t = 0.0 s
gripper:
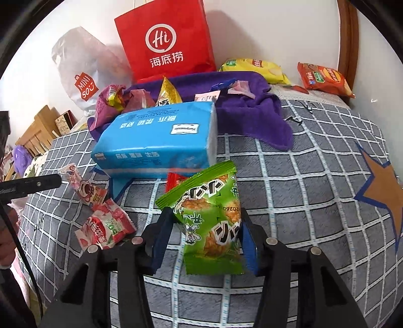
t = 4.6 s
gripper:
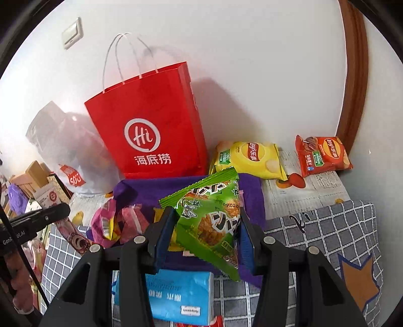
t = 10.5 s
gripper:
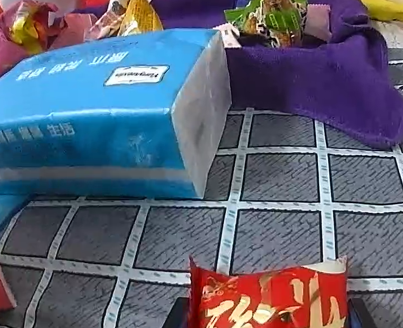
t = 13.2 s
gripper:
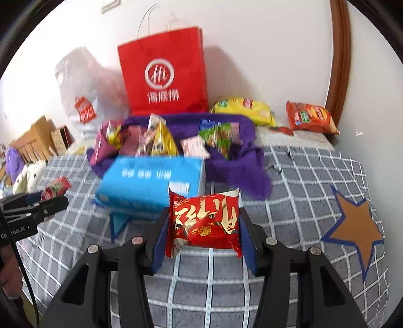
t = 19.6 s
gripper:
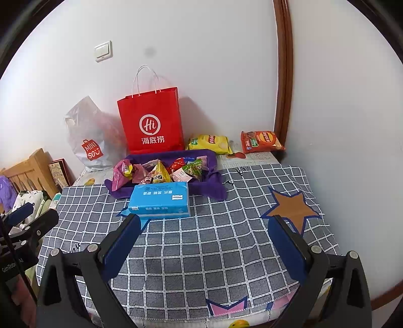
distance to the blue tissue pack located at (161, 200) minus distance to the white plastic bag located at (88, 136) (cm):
-10.4
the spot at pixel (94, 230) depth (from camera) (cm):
33.8
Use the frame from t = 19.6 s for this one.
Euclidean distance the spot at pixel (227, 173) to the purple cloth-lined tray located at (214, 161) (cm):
6.4
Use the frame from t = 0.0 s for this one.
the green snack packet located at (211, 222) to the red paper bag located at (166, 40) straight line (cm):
40.6
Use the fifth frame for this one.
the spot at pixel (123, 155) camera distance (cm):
60.1
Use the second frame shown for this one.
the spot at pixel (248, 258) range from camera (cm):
7.4
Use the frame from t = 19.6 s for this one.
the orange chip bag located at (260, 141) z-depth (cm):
64.7
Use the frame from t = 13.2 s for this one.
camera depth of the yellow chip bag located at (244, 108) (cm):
40.3
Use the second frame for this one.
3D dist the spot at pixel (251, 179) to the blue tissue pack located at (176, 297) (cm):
27.0
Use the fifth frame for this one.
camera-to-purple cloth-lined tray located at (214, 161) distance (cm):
54.2
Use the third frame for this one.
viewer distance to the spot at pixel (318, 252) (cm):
12.9
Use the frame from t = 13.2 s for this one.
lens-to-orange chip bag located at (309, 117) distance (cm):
38.1
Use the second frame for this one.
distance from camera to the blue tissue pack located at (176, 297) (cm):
15.9
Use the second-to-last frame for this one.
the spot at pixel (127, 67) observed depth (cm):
31.6
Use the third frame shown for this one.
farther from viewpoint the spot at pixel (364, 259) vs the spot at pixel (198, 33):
spot at pixel (198, 33)
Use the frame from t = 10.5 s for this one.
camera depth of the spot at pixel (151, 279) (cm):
13.5
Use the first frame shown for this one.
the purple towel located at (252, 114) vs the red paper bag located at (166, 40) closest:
purple towel
